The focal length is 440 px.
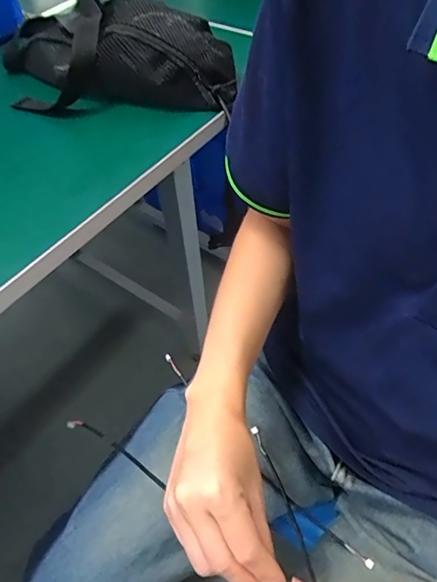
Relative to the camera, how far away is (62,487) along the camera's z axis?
101.0cm

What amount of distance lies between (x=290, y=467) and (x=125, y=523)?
175mm

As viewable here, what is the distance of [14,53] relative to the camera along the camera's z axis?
539 millimetres

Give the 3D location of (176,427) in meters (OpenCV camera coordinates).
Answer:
(-0.045, 0.147, 0.475)

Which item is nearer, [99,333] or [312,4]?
[312,4]

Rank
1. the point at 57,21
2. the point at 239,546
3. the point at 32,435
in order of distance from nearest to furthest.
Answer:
1. the point at 239,546
2. the point at 57,21
3. the point at 32,435

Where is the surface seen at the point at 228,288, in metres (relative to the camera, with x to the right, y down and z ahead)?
(0.009, -0.003, 0.390)

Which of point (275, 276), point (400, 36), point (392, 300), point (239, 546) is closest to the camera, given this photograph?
point (400, 36)

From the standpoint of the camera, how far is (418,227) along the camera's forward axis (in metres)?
0.26

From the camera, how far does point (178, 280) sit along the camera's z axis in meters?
1.12

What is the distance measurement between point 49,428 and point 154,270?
0.44 metres

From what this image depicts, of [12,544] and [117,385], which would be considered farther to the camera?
[117,385]

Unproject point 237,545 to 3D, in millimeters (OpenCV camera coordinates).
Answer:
(11, 147, 257)

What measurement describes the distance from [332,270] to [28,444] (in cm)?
93.4

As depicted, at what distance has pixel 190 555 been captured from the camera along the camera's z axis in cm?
27.9

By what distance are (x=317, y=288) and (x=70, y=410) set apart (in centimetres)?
89.4

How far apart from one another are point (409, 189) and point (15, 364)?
95.2 centimetres

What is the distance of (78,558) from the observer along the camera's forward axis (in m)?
0.44

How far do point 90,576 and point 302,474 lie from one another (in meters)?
0.23

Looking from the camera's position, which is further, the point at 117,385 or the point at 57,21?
the point at 117,385

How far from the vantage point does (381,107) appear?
0.808ft

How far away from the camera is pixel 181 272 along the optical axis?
3.664 feet

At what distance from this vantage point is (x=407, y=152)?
0.25m
